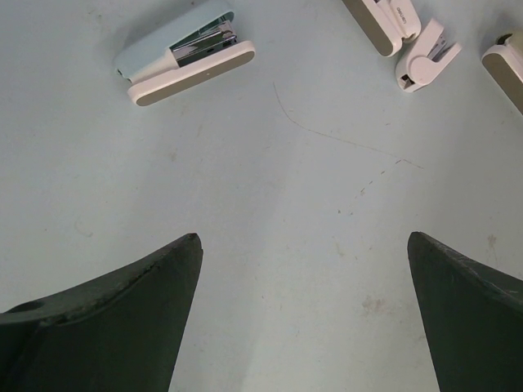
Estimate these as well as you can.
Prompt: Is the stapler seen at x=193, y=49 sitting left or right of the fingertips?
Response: Horizontally, the stapler seen at x=193, y=49 is offset from the gripper to the left.

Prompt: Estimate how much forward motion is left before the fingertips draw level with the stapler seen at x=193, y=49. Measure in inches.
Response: Counting only the direction the gripper points, the stapler seen at x=193, y=49 is ahead of the jaw tips by 7.1 in.

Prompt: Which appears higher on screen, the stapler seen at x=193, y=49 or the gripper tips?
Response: The stapler seen at x=193, y=49 is higher in the photo.

